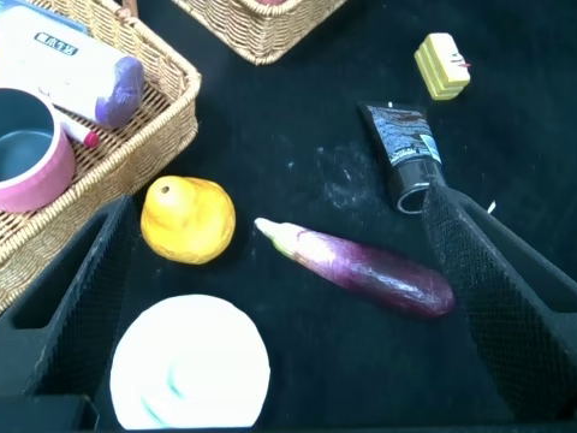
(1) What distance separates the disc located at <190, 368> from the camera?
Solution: 269 millimeters.
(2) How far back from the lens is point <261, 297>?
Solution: 320 millimeters.
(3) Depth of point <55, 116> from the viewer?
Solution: 268 millimeters.
